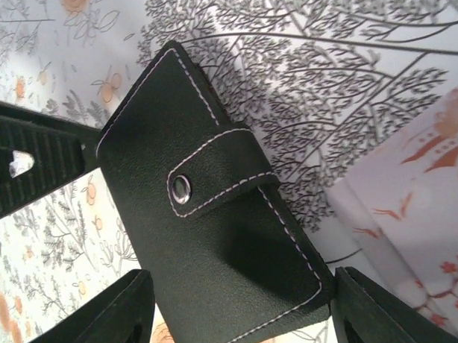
Vertically, in the gripper's view, how far is the card holder seen at x=226, y=252 from the jaws' center line in cm? Leave out the unit. Use signs: + is up. Answer: 0.3
Tell me the along-axis distance from the gripper's tips to the card holder seen at x=226, y=252. Give it in cm. Leave out the unit. Answer: 1.1
How far left or right should I steer the arm to line up with the card holder seen at x=226, y=252 in cm? Leave out the unit. Use signs: + is left. Answer: 0.7
